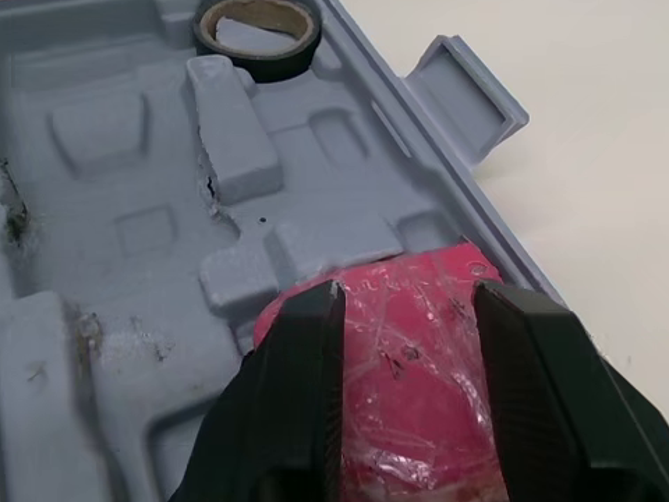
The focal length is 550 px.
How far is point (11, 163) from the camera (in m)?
0.15
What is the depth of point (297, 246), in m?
0.13
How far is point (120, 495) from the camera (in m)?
0.10
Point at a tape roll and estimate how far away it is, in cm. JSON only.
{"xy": [266, 13], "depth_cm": 19.5}
